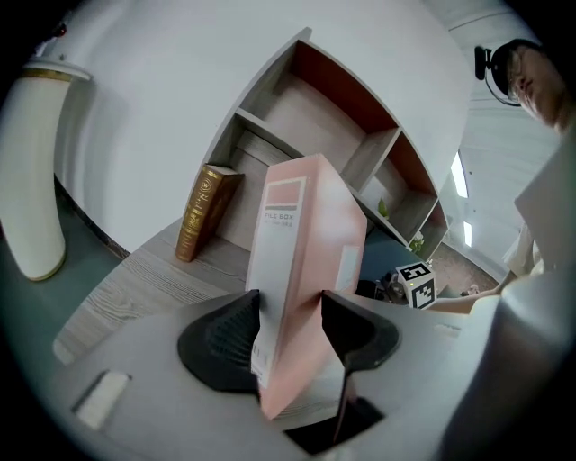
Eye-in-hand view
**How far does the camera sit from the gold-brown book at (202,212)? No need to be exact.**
The depth is 23 centimetres.

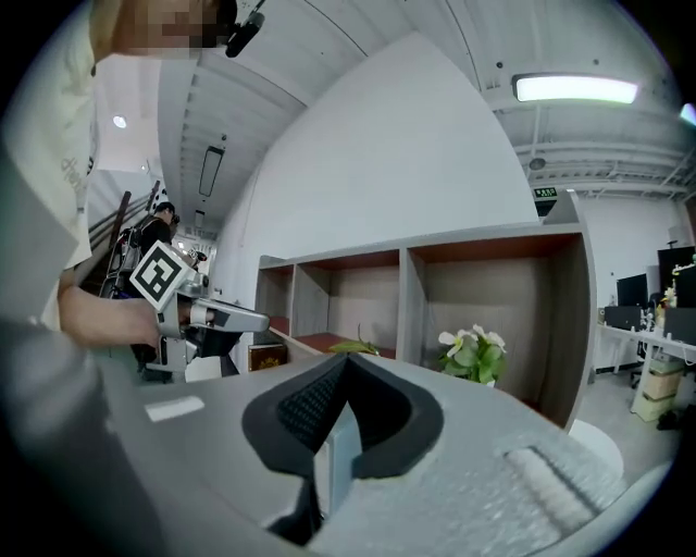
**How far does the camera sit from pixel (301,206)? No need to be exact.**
The depth is 75 centimetres.

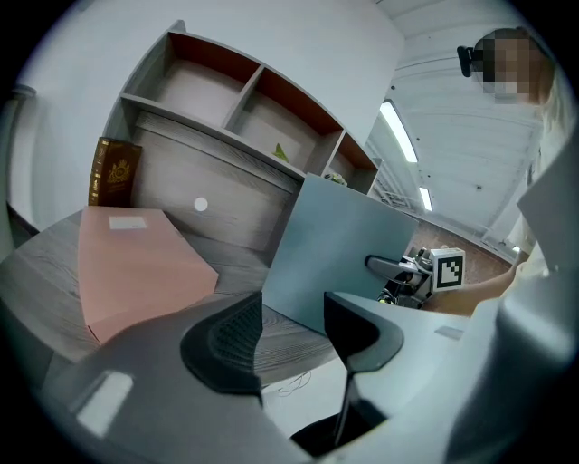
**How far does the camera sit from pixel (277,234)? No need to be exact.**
The depth is 53 centimetres.

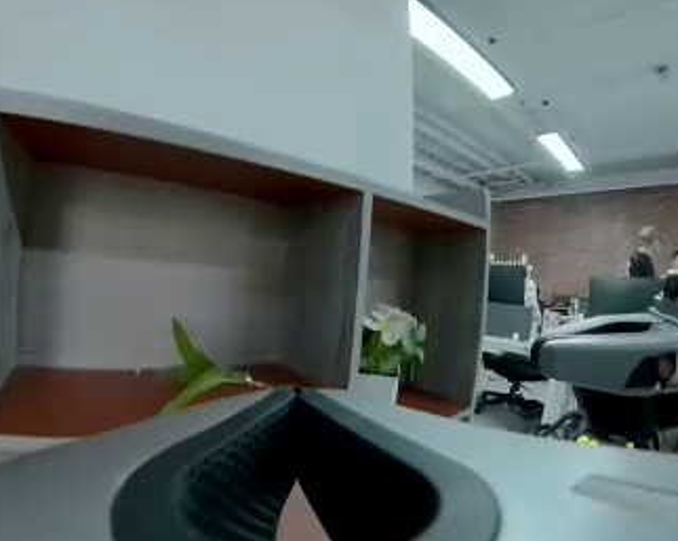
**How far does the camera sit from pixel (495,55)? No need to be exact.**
The depth is 209 centimetres.

